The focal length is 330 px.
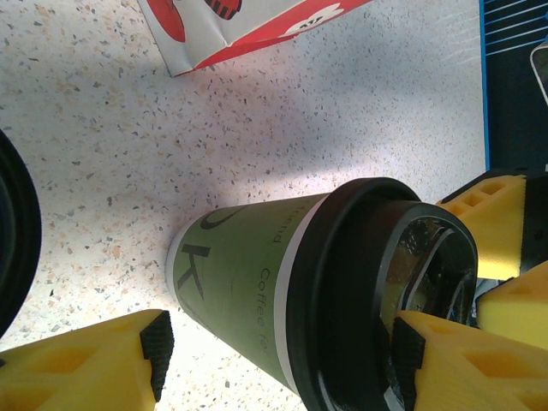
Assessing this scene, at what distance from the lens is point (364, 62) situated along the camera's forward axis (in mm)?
312

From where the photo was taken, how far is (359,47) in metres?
0.305

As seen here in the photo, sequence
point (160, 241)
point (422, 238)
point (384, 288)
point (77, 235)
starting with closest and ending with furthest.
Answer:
1. point (384, 288)
2. point (422, 238)
3. point (77, 235)
4. point (160, 241)

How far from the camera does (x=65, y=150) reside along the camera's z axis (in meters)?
0.144

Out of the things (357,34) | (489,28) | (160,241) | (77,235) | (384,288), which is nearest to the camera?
(384,288)

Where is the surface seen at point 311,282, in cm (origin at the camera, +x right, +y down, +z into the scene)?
(1.0, 2.1, 8.8)

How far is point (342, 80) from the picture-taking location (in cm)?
28.9

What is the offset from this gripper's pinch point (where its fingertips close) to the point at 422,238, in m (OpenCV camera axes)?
(0.046, -0.024, 0.013)

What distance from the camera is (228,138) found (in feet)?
0.670

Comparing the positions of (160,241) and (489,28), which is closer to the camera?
(160,241)

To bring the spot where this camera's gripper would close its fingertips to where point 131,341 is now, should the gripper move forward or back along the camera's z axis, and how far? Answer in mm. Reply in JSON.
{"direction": "back", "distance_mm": 21}

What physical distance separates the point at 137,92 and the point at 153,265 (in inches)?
3.45

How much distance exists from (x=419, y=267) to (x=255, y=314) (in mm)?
53

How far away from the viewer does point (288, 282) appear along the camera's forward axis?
0.094m

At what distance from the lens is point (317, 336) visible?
0.287 feet

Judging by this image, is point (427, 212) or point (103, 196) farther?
point (103, 196)

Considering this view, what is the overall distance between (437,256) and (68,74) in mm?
170

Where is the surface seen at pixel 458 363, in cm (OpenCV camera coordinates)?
(3.5, 3.0, 6.2)

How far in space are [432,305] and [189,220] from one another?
0.127 m

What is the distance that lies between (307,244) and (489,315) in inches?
3.08

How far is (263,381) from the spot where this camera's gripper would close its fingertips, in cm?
15.9

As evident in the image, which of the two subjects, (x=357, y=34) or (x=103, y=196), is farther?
(x=357, y=34)

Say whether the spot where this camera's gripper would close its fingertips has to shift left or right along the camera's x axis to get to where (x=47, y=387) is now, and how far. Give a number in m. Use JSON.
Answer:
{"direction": "left", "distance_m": 0.041}

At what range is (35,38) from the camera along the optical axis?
0.446ft

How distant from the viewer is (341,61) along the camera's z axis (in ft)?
0.939

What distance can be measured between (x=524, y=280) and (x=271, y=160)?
0.509ft

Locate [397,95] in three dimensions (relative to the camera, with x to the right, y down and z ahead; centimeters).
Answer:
(13.4, -11.9, 35.9)
